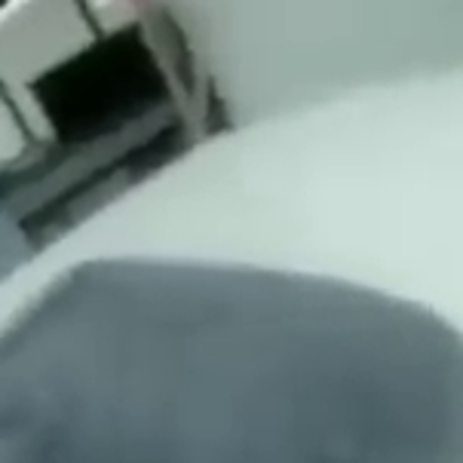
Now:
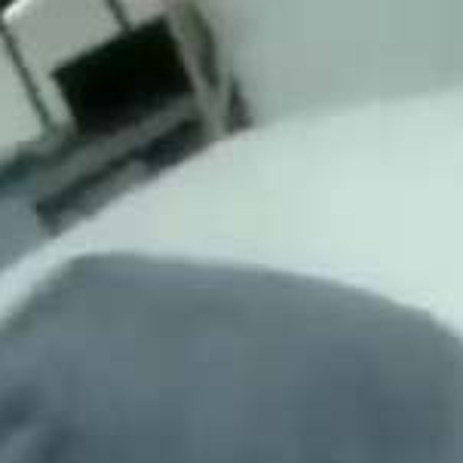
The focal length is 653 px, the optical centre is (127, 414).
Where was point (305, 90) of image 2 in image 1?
[284, 86]
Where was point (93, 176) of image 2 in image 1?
[77, 187]
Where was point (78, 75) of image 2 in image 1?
[56, 86]
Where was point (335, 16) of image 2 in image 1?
[308, 10]
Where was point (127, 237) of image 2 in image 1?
[119, 243]
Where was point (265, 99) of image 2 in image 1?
[243, 98]
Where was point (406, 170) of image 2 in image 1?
[390, 159]
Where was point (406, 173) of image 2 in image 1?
[391, 162]
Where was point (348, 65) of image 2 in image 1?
[324, 58]
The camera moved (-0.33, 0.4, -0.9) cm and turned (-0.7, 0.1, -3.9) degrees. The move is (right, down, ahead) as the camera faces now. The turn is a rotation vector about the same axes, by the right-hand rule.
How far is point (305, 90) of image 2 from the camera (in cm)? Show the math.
Match in image 1: (284, 86)
Lens distortion: too large to triangulate
Depth by eye ~ 284.6 cm
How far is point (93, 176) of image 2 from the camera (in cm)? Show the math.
Match in image 1: (77, 187)
Lens distortion: too large to triangulate
Depth by eye ~ 245.2 cm
